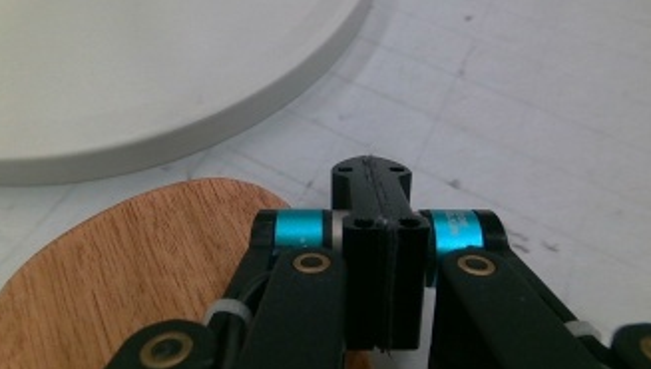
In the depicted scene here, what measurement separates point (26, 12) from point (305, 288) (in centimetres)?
13.2

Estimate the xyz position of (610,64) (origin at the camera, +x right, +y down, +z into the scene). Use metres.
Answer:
(0.098, -0.041, 0.146)

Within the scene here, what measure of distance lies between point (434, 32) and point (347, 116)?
49mm

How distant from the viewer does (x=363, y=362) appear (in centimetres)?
8.5

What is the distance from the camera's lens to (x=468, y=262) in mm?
69

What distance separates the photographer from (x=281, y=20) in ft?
0.438

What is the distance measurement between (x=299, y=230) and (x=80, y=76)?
8.7 centimetres

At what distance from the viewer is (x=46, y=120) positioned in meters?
0.113

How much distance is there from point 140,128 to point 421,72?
87 millimetres

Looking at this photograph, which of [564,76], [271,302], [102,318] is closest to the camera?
[271,302]

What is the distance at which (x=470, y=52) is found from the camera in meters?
0.146

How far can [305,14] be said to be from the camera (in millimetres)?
135

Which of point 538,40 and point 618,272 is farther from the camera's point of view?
point 538,40

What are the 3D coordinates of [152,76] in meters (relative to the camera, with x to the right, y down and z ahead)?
(-0.049, -0.030, 0.121)

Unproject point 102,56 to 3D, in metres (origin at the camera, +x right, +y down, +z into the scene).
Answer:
(-0.065, -0.037, 0.124)

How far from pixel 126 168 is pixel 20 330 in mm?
45

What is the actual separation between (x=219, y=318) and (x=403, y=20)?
0.412 feet

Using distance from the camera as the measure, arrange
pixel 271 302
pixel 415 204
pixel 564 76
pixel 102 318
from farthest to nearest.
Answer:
1. pixel 564 76
2. pixel 415 204
3. pixel 102 318
4. pixel 271 302

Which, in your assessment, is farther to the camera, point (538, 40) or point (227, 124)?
point (538, 40)

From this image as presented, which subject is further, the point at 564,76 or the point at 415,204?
the point at 564,76

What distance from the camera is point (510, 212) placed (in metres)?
0.118

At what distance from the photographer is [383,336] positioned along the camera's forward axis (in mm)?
77

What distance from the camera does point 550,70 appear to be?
0.472ft
